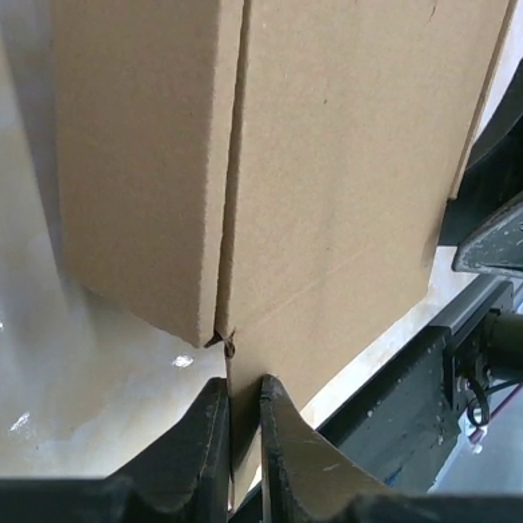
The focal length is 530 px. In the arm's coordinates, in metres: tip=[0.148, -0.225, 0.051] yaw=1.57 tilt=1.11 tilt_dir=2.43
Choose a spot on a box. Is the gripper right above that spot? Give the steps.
Box: pixel (342, 175)
Spot straight below the gripper: (146, 370)
Error right in the image ≈ 0.017 m
Error up in the image ≈ 0.060 m
Image right, in the arm's axes = (cos(yaw), sin(yaw)) = (cos(1.57), sin(1.57)) = (0.001, 1.000)
Image up, in the arm's axes = (-sin(yaw), cos(yaw)) = (-1.000, 0.001)
Move = error right * image right + error up * image up = 0.017 * (0.001, 1.000) + 0.060 * (-1.000, 0.001) = (-0.060, 0.017) m
Goal = tip + move = (0.148, -0.225) + (-0.060, 0.017) = (0.088, -0.208) m
Length of the move = sqrt((-0.060)^2 + 0.017^2) = 0.062 m
Lined up (within 0.02 m)? 0.062 >= 0.02, so no
